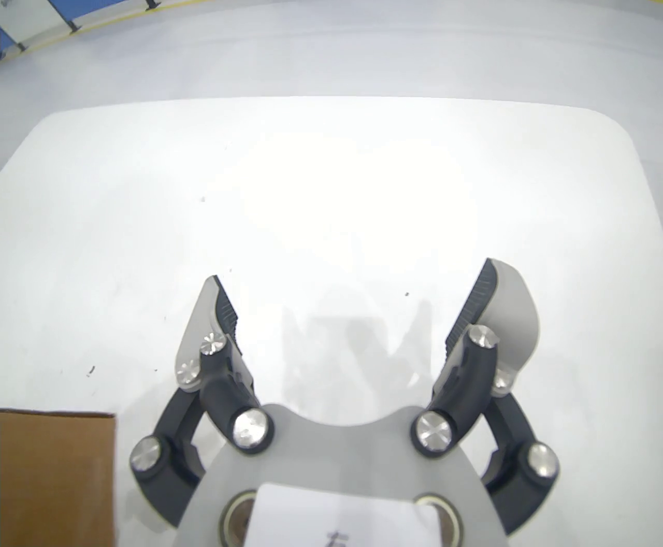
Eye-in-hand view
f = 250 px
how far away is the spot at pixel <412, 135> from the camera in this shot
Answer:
28.8 cm
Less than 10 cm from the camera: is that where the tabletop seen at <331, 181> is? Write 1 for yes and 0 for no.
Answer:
0
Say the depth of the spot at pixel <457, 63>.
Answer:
132.2 cm
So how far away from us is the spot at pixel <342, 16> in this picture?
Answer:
168.9 cm
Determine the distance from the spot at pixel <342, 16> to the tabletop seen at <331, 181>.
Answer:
215.5 cm
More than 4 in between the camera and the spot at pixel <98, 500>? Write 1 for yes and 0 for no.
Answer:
1
